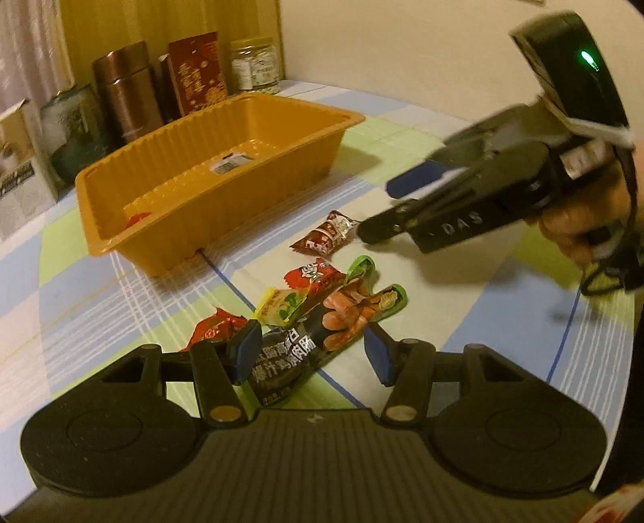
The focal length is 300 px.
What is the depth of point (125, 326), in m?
0.192
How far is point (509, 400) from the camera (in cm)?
5.6
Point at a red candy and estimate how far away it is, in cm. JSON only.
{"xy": [213, 328], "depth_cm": 17.0}
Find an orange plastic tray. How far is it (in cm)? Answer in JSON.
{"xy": [133, 241], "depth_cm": 17.9}
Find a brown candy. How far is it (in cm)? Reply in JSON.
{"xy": [326, 237], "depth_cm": 22.4}
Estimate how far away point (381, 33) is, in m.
0.450
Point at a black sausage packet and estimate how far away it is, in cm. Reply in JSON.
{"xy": [298, 350], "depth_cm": 15.5}
